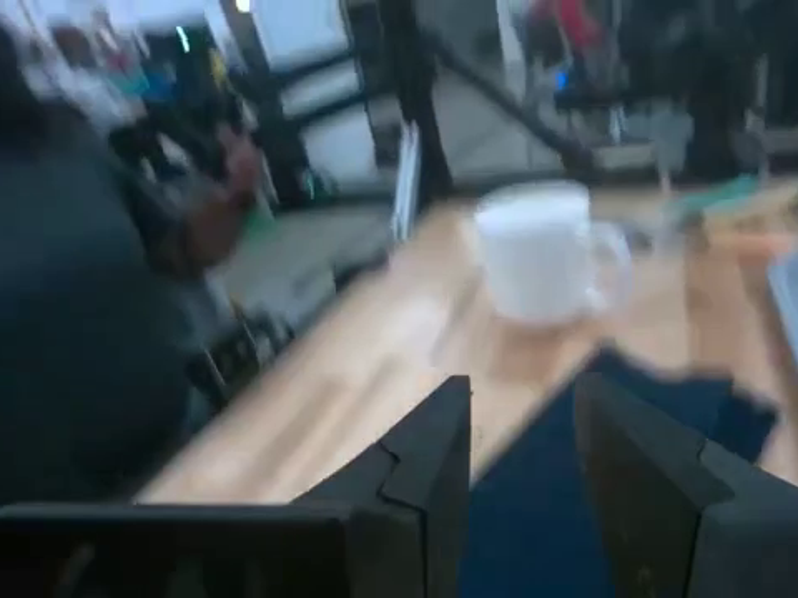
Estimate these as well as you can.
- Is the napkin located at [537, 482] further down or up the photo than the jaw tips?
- The napkin located at [537, 482] is further down in the photo.
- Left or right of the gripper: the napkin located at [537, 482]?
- Going by the photo, right.
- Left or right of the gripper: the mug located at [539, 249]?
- Going by the photo, right.
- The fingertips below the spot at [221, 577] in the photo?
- No.
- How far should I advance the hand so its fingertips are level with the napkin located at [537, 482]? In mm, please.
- Around 129 mm to go.
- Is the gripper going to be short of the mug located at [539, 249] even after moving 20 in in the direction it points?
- No.
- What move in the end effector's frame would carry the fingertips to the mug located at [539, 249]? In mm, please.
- Go 36 mm right, 40 mm down and 262 mm forward.
